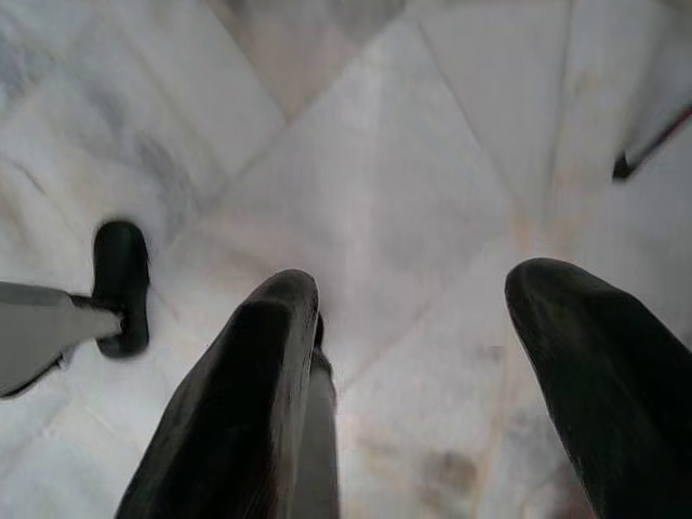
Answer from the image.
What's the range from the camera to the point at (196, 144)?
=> 59.1 cm
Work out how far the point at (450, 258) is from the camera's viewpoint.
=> 61.5 cm
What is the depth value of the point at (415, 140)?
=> 60.2 cm
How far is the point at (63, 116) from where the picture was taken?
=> 58.2 cm
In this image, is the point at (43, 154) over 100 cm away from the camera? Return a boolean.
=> False
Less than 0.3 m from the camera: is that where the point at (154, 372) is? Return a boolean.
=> False
